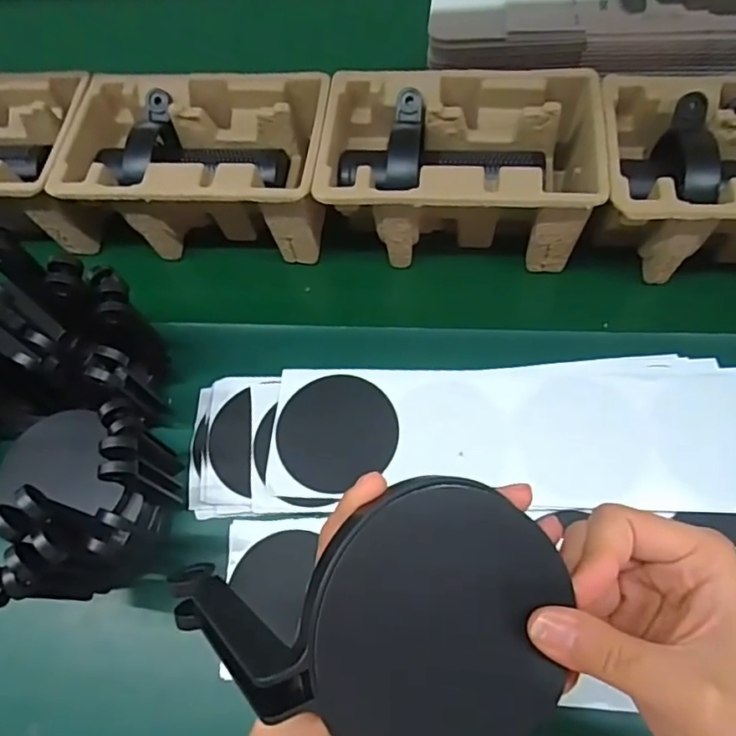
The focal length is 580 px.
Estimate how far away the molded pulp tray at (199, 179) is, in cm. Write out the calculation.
Edges: (51, 170), (314, 168)
True span ≈ 24.4 cm
Span in the image = √((314 - 51)² + (170 - 168)²) = 263 px
Depth = focal length · true span / span in the image = 580 · 24.4 / 263 = 53.8 cm
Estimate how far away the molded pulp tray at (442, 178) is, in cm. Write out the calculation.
Edges: (312, 179), (609, 179)
True span ≈ 26.1 cm
Span in the image = 609 - 312 = 297 px
Depth = focal length · true span / span in the image = 580 · 26.1 / 297 = 51.0 cm
